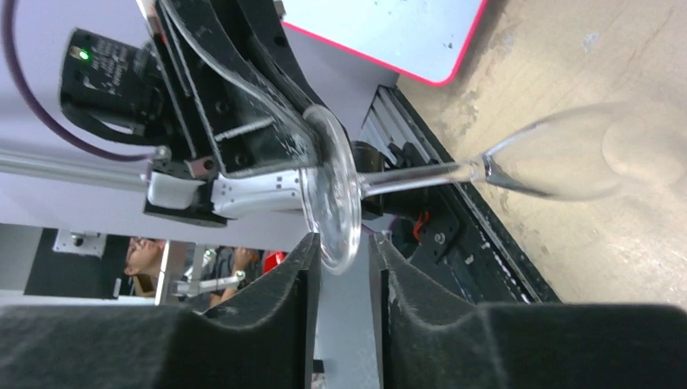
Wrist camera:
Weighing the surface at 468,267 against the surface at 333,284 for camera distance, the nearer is the surface at 468,267.
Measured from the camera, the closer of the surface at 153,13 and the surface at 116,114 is the surface at 153,13.
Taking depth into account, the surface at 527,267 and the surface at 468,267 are 0.079 metres apart.
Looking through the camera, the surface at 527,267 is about 0.351 metres away.
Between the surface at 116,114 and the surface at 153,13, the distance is 0.088 metres.
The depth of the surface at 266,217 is 1.024 metres.
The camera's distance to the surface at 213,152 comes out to 0.215 metres.
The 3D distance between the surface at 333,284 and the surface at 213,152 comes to 0.622 metres.
